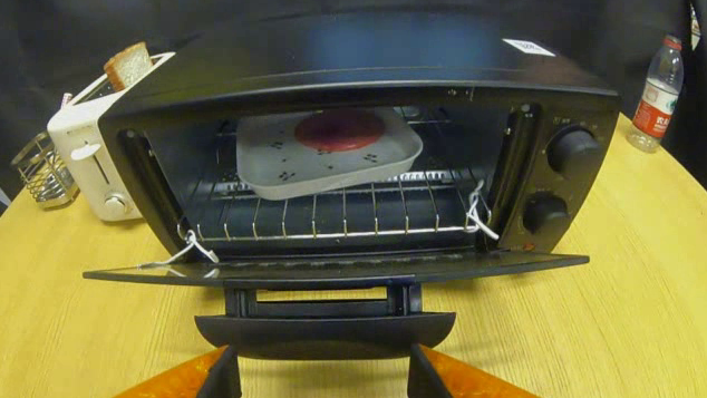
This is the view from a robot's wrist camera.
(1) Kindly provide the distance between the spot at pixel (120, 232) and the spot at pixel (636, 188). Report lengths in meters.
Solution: around 0.649 meters
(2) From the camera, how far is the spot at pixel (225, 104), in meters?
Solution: around 0.182 meters
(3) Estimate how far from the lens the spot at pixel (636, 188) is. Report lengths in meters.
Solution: around 0.382 meters
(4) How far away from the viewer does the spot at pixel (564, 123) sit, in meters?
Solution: around 0.195 meters
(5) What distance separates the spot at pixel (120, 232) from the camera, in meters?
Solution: around 0.357 meters
